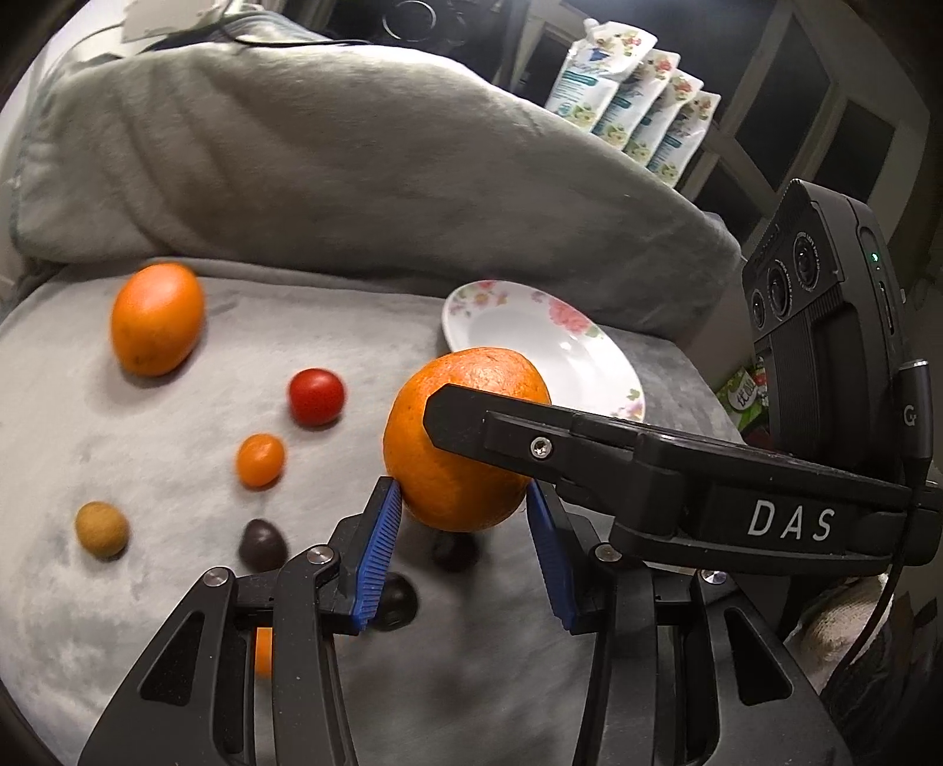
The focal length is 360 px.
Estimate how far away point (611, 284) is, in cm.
37.5
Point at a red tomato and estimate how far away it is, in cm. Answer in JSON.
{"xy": [316, 396], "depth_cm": 17.8}
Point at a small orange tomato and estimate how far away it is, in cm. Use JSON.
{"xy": [260, 460], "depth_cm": 14.8}
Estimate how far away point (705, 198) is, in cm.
113.1
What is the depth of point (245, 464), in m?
0.144
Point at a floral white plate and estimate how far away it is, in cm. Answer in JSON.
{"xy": [613, 353], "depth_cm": 31.7}
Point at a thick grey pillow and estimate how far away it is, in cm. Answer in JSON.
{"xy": [330, 154], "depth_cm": 19.6}
